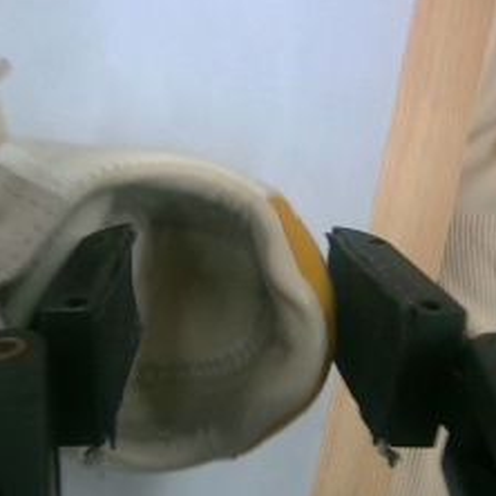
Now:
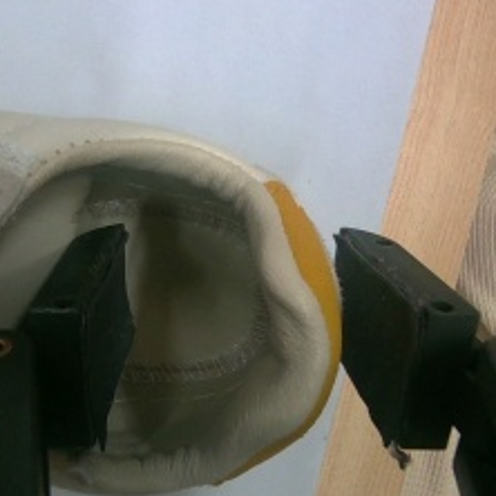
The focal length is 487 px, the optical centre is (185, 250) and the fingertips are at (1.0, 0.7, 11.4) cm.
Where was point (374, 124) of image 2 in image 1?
[357, 139]
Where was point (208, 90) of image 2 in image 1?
[208, 110]
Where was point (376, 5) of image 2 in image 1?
[357, 31]
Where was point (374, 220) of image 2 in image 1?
[359, 225]
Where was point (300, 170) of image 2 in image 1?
[292, 182]
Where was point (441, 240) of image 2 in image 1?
[421, 245]
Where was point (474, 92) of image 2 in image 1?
[447, 107]
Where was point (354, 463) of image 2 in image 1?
[347, 454]
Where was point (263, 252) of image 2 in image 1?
[268, 256]
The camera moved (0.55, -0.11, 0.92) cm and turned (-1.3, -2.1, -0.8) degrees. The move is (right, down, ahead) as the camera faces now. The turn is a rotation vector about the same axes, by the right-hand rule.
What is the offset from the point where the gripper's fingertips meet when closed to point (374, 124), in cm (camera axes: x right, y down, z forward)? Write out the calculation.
In image 1: (357, 139)
Lens distortion: small
Corrected for the turn = (357, 139) rotated by (1.3, 2.1, 0.8) degrees = (380, 128)
Shift in x = 380 - 374 = 6 px, too small to triangulate
Depth by eye ≈ 14.0 cm
Right of the camera = (x - centre x) · depth / focal length = (374 - 185) · 14.0 / 487 = 5.4 cm
Down from the camera = (y - centre y) · depth / focal length = (124 - 250) · 14.0 / 487 = -3.6 cm
Offset = (right, down, depth) - fingertips = (5.4, -3.6, 14.0) - (1.0, 0.7, 11.4) = (4.4, -4.3, 2.6) cm
Between the fingers? no
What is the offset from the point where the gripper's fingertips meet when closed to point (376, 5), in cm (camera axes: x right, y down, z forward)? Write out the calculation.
In image 1: (357, 31)
Lens distortion: small
Corrected for the turn = (357, 31) rotated by (1.3, 2.1, 0.8) degrees = (383, 17)
Shift in y = 17 - 5 = 12 px
Pixels from centre = 17 - 250 = -233 px
Depth = (focal length · move down - pixels from centre · move ahead) / shift = (487 · (-0.11) - (-233) · 0.92) / 12 = (-53.57 - (-214.36)) / 12 = 160.79 / 12 = 13.4 cm
Right of the camera = (x - centre x) · depth / focal length = (376 - 185) · 13.4 / 487 = 5.3 cm
Down from the camera = (y - centre y) · depth / focal length = (5 - 250) · 13.4 / 487 = -6.7 cm
Offset = (right, down, depth) - fingertips = (5.3, -6.7, 13.4) - (1.0, 0.7, 11.4) = (4.3, -7.4, 2.0) cm
Between the fingers? no
